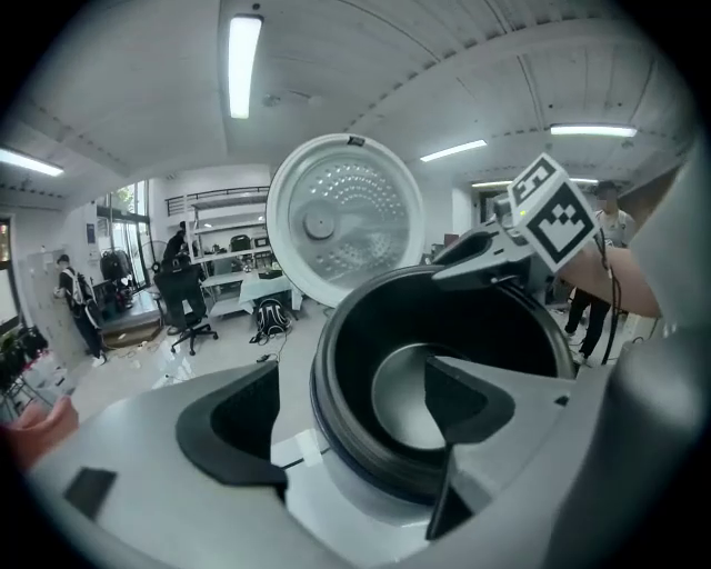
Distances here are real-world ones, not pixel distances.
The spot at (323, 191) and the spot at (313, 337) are 1.9 meters apart.
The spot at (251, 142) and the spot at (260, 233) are 1.6 meters apart.
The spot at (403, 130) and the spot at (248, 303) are 3.5 meters apart.
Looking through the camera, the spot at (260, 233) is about 2.5 meters away.
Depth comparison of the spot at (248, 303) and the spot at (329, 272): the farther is the spot at (248, 303).
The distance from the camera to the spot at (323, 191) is 0.2 meters.
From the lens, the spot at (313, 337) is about 1.9 meters away.
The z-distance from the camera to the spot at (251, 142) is 2.0 meters.
